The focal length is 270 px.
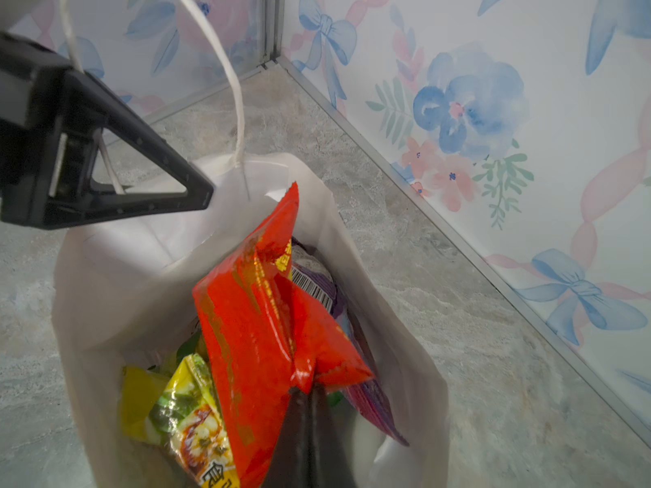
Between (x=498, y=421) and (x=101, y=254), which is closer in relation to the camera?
(x=101, y=254)

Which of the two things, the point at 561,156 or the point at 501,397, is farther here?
the point at 501,397

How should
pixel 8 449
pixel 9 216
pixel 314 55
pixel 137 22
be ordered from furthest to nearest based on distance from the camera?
pixel 314 55 → pixel 137 22 → pixel 8 449 → pixel 9 216

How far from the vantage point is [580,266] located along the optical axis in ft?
1.347

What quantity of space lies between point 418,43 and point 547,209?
28.3cm

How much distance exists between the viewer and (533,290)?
0.481 meters

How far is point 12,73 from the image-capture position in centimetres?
8.1

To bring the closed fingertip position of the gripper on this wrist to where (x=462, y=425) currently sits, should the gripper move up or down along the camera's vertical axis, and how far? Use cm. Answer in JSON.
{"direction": "down", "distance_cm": 18.3}

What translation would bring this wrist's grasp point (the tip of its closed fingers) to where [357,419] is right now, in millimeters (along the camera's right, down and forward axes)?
(27, 58, 88)

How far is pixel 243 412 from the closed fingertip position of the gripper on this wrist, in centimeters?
2.6

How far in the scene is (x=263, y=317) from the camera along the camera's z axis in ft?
0.321

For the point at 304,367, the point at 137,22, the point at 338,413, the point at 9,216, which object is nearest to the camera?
the point at 304,367

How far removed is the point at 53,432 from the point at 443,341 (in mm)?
501

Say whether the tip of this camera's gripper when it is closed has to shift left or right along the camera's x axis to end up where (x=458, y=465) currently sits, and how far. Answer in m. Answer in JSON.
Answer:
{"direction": "right", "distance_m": 0.179}

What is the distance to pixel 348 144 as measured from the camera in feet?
1.714

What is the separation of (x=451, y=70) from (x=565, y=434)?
0.511 metres

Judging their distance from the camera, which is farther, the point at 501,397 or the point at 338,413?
the point at 501,397

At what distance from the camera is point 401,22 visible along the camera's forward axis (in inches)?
15.60

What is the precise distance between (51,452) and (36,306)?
0.160m

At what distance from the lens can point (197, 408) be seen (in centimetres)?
13.9

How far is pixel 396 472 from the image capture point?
167 millimetres

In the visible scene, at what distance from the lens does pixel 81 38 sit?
36.0 centimetres

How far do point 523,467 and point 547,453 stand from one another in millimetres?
46

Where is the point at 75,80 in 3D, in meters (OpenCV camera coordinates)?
(-0.102, -0.063, 0.105)

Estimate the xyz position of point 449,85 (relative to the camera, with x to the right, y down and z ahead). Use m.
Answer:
(0.174, -0.211, 0.398)

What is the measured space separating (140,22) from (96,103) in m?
0.429

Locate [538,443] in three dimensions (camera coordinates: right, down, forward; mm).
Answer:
(297, 261, 401)
